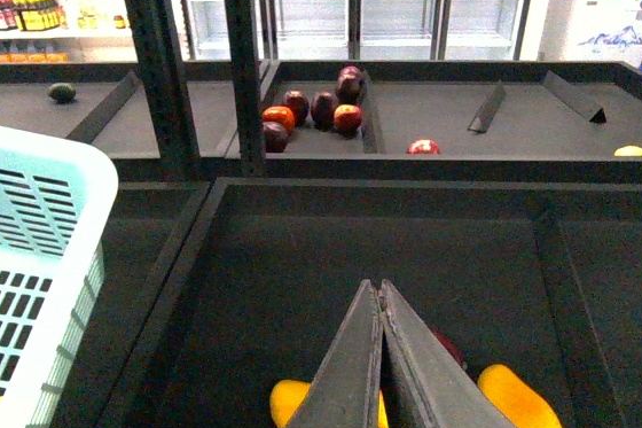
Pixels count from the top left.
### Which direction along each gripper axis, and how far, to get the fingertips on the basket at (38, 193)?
left: 22.8 cm / down: 10.3 cm / forward: 21.8 cm

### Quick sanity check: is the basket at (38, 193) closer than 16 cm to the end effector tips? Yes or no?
no

